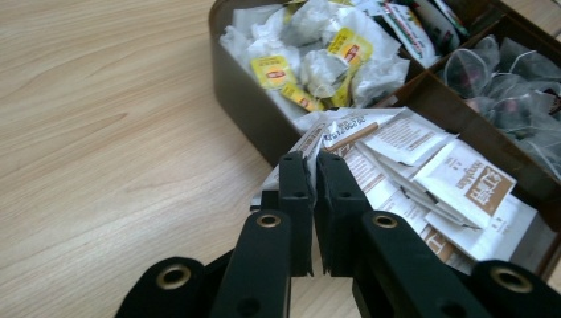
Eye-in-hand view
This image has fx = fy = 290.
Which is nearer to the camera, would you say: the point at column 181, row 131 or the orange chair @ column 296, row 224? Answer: I don't see any orange chair in this image.
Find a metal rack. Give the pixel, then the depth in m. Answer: I can't tell, because I don't see any metal rack.
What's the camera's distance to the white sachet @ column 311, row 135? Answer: 0.142m.
